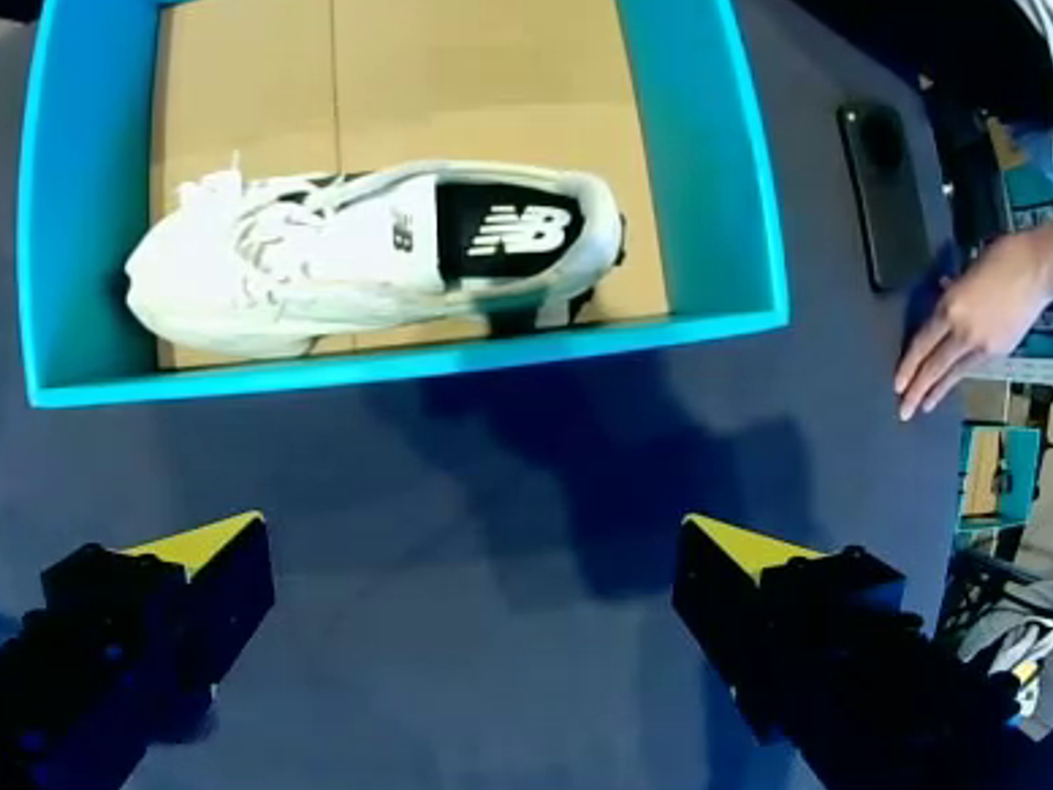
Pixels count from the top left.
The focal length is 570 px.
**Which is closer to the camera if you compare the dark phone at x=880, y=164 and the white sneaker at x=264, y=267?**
the white sneaker

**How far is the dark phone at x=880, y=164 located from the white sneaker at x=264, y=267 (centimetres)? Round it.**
about 47 cm

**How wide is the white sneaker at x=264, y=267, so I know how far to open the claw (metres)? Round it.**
about 0.08 m

